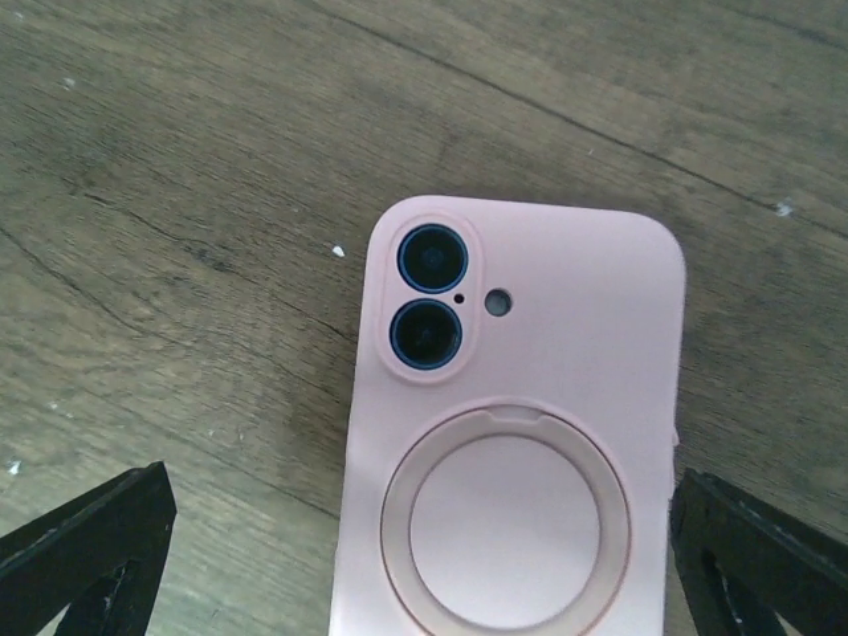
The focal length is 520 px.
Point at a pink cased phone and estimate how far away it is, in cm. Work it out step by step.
Position in the image: (510, 469)
Endpoints: (352, 413), (673, 439)
Size in the image = √((673 - 352)² + (439 - 413)²) = 322 px
Real size ≈ 7.4 cm
Distance = focal length × real size / size in the image = 520 × 7.4 / 322 = 12.0 cm
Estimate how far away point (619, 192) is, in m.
0.136
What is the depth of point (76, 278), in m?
0.133
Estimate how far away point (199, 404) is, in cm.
13.0
